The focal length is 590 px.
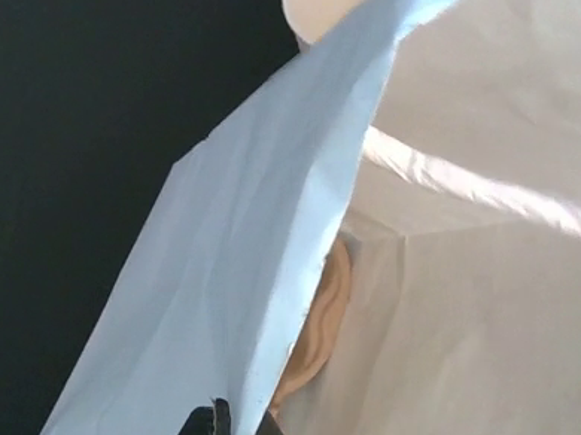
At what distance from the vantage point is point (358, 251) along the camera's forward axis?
322 mm

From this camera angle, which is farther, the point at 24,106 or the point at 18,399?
the point at 24,106

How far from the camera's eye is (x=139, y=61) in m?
0.455

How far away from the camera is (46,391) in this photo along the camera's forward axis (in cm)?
36.3

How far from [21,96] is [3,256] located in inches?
5.43

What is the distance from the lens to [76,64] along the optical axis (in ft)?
1.510

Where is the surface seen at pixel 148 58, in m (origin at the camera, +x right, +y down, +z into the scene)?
(-0.112, -0.125, 0.455)

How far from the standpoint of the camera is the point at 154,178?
0.414 metres

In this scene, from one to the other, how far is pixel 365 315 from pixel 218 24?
26.9cm

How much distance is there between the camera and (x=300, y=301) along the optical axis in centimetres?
8.9

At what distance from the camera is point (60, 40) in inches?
18.58

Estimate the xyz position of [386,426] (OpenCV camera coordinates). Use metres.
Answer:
(0.046, 0.102, 0.288)

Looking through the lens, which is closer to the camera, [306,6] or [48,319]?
[306,6]

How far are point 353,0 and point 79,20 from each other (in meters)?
0.248

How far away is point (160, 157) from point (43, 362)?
16.4 centimetres

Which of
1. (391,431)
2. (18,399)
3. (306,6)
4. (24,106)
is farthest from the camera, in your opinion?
(24,106)

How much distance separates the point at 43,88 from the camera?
45.6 cm

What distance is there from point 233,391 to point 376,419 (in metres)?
0.222

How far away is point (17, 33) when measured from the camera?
481 millimetres

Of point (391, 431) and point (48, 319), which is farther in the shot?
point (48, 319)

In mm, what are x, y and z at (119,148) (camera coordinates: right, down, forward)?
(-127, -52, 427)

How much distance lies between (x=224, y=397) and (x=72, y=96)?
413 mm

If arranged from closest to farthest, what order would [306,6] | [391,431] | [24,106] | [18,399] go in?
[391,431] → [306,6] → [18,399] → [24,106]
